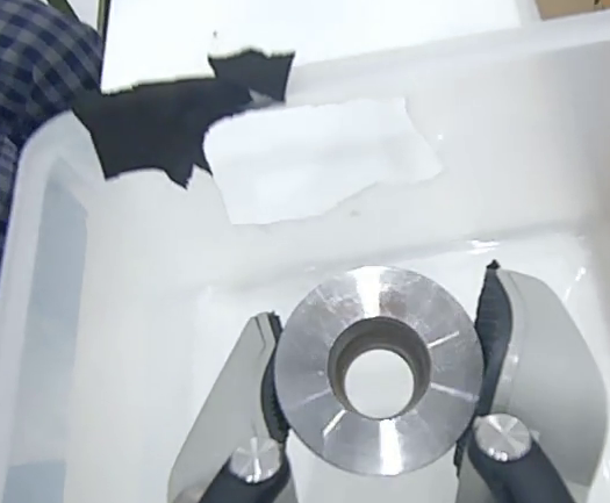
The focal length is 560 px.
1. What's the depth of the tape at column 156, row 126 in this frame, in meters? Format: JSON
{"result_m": 0.179}
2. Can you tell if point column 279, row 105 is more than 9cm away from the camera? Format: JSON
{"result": true}
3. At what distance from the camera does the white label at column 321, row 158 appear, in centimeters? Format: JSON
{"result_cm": 18.9}
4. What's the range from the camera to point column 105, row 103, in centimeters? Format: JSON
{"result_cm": 17.4}
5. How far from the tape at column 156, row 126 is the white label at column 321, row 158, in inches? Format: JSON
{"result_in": 2.0}
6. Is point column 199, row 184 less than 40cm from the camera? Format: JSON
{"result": true}
